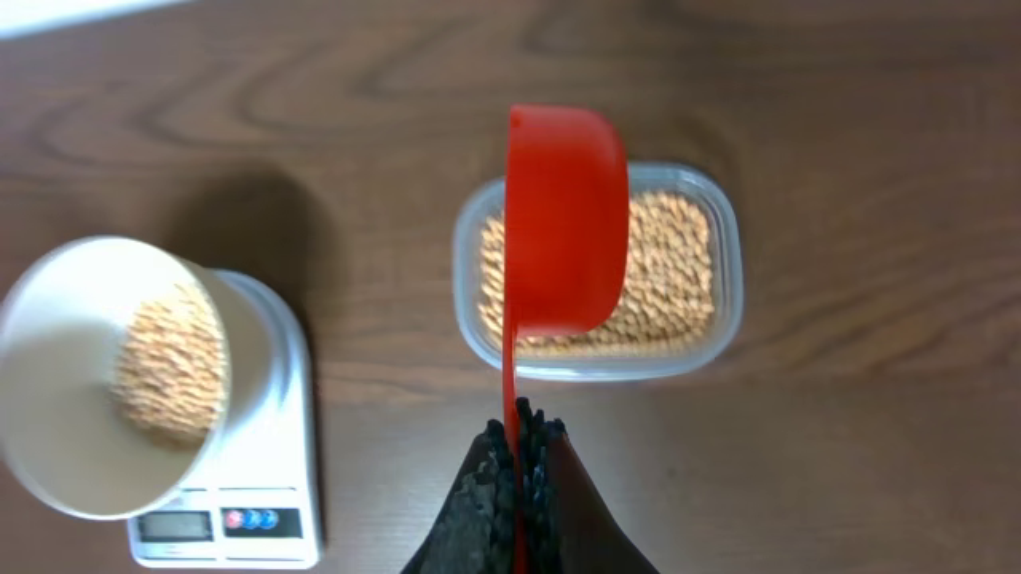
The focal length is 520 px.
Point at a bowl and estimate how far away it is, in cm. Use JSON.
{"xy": [90, 464], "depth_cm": 33.7}
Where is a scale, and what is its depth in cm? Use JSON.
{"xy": [240, 520], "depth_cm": 38.0}
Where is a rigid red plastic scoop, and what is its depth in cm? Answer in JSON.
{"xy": [565, 241], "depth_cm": 10.2}
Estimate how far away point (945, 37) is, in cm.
33.5
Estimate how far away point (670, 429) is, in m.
0.349
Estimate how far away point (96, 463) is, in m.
0.339
